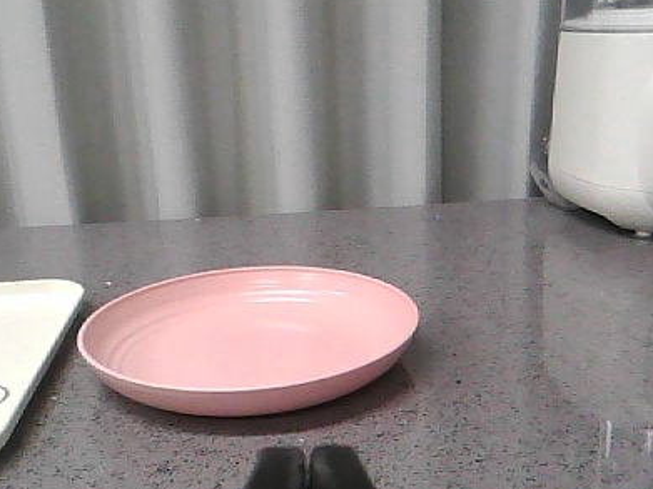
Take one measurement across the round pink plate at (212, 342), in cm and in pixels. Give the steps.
Physical size ≈ 18.2 cm
Opposite edges: (79, 348), (411, 334)
Size in pixels = √((411 - 79)² + (348 - 334)²) = 332 px
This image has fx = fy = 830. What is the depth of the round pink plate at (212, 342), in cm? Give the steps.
Distance from the camera = focal length × physical size / size in pixels = 830 × 18.2 / 332 = 45.5 cm
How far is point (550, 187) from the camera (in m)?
0.819
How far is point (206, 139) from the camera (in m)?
0.840
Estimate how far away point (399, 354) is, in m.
0.440
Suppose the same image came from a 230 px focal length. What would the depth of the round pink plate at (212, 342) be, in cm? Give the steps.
Distance from the camera = focal length × physical size / size in pixels = 230 × 18.2 / 332 = 12.6 cm
